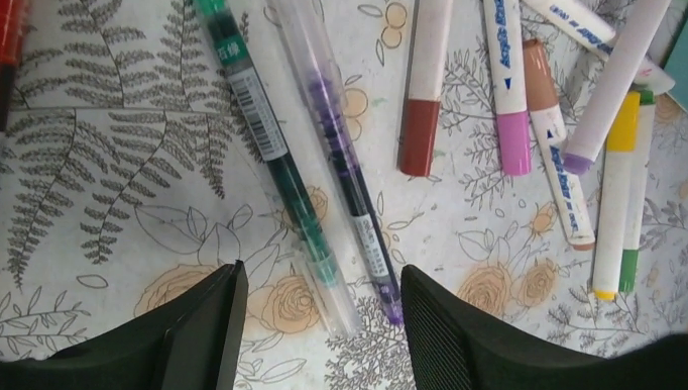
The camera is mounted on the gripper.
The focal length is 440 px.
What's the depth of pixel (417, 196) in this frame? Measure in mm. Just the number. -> 191
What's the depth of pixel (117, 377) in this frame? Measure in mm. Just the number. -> 59
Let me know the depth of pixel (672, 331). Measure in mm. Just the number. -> 341
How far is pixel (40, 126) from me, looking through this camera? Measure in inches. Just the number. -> 4.8
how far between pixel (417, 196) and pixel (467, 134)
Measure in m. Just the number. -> 0.036
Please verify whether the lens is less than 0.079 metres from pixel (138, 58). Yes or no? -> no
